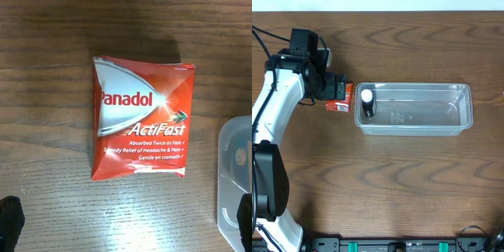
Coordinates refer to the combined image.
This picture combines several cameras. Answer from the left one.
Before grasping the packet at x=141, y=119, what lateral and vertical alignment move is needed? Use a full sentence. The sideways and vertical offset from the gripper's axis to the packet at x=141, y=119 is 0.012 metres right and 0.010 metres up.
In the direction the gripper is pointing, how far off is the packet at x=141, y=119? Use a full sentence. Ignoring sideways offset, the packet at x=141, y=119 is ahead of the fingertips along the tool axis by 0.066 metres.
